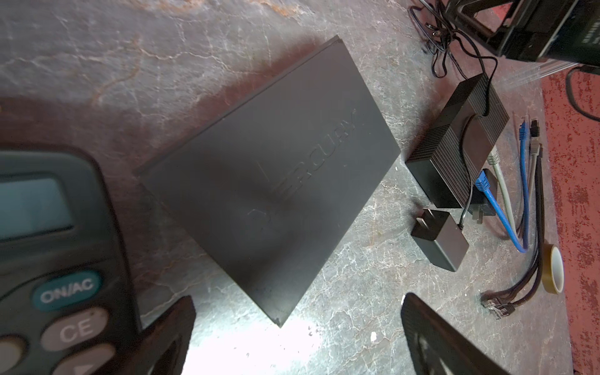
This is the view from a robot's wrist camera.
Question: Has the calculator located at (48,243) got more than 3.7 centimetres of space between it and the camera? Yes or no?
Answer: Yes

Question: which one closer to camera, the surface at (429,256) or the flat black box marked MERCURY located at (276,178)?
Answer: Closer: the flat black box marked MERCURY located at (276,178)

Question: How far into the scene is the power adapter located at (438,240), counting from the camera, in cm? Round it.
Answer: Estimated at 20 centimetres.

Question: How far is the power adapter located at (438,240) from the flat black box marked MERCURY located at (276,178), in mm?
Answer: It comes to 172 millimetres.

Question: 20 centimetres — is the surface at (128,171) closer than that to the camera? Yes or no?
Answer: Yes

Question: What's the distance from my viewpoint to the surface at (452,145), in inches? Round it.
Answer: I'd say 9 inches.

